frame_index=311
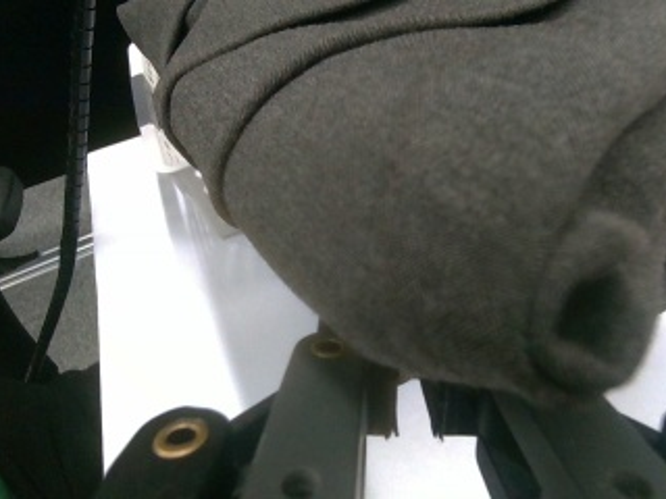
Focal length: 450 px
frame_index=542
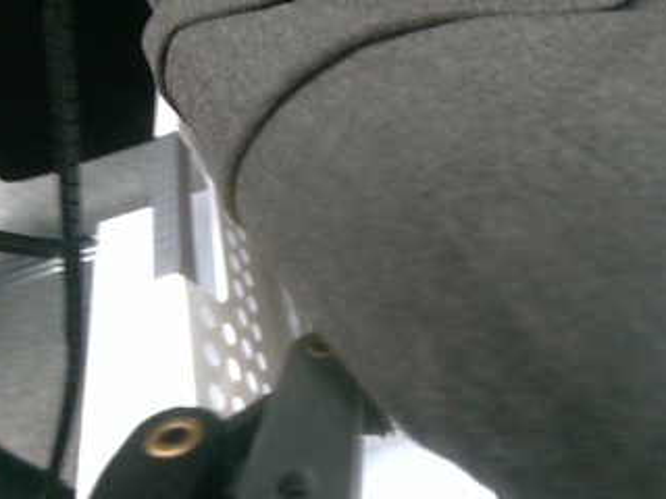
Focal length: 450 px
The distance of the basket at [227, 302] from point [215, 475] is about 5 inches.
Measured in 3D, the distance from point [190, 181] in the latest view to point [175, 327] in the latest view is 3 inches.
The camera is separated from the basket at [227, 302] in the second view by 7 inches.
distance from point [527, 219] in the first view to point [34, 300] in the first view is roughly 59 inches
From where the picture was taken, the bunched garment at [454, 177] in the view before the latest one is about 2 inches away.
